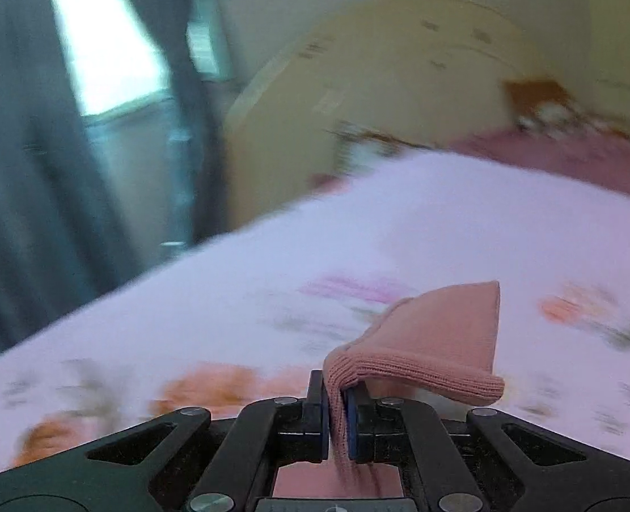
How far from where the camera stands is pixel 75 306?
3.896ft

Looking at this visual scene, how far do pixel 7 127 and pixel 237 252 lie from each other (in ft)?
3.202

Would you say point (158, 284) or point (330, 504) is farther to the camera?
point (158, 284)

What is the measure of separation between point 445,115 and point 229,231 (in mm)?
898

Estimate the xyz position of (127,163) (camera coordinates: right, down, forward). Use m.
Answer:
(-0.588, -0.294, 1.205)

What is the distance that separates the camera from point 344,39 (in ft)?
4.164

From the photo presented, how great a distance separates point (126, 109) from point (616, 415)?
136.3 centimetres

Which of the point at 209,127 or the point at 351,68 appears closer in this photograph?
the point at 209,127

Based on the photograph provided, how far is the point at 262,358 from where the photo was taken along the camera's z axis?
12.92 inches

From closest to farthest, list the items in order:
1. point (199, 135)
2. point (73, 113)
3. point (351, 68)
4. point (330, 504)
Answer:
point (330, 504), point (73, 113), point (199, 135), point (351, 68)

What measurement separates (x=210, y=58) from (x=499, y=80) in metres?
1.145

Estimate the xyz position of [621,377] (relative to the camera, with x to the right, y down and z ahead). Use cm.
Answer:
(19.2, 7.4, 20.5)

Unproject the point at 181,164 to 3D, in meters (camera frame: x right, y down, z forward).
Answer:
(-0.392, -0.270, 1.176)

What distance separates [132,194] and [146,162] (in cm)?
10.8

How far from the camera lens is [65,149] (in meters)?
1.007

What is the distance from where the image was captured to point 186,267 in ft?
1.645

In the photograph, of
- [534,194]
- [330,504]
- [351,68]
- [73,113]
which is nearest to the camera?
[330,504]

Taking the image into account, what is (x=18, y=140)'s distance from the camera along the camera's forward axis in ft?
3.140

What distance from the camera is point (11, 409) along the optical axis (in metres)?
0.334

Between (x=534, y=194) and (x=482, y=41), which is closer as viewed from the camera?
(x=534, y=194)

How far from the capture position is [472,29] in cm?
141.3

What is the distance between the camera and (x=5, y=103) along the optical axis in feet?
2.972

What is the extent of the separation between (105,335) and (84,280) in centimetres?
88.9
